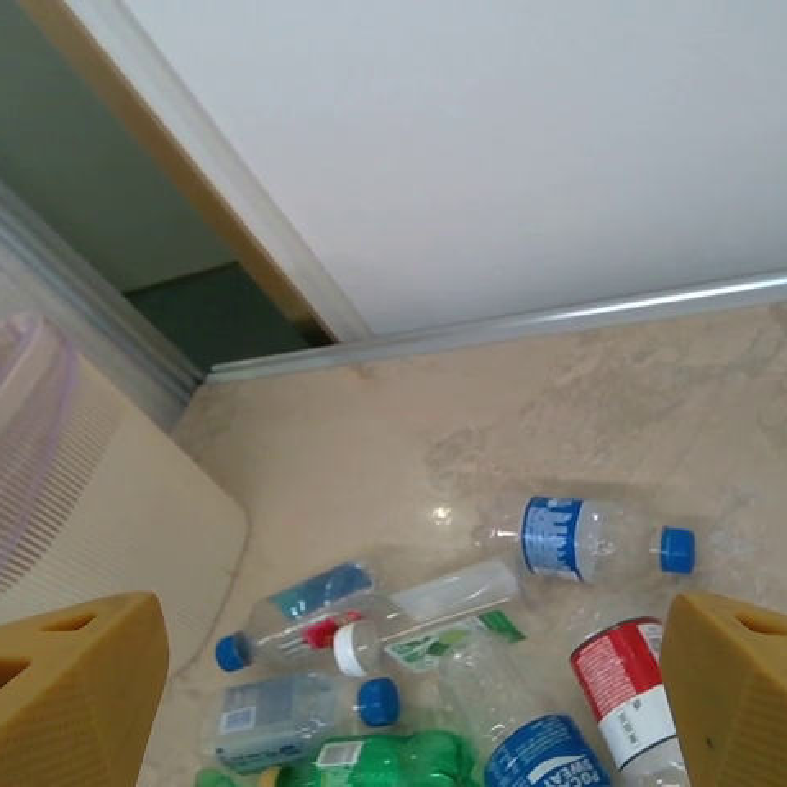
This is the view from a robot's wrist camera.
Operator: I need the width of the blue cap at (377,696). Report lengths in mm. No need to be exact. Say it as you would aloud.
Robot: Thirty millimetres.
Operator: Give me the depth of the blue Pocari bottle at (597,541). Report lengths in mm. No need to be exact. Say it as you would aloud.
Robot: Four hundred forty-nine millimetres.
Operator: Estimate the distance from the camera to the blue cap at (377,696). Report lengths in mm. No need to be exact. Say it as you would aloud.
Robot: Four hundred sixty-three millimetres.
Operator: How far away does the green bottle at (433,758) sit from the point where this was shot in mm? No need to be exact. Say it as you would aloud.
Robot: Four hundred four millimetres.
